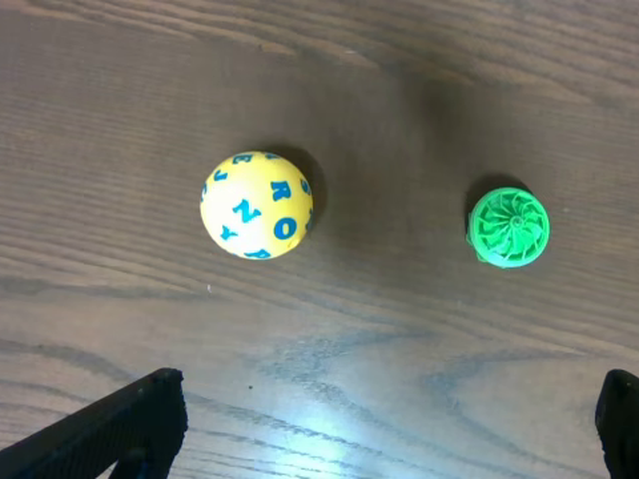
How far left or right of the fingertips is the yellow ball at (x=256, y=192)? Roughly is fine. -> 70 mm to the left.
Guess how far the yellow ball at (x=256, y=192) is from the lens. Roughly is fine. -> 237 mm.
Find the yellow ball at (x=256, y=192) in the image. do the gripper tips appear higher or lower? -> Lower.
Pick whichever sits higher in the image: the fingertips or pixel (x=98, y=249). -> Pixel (x=98, y=249).
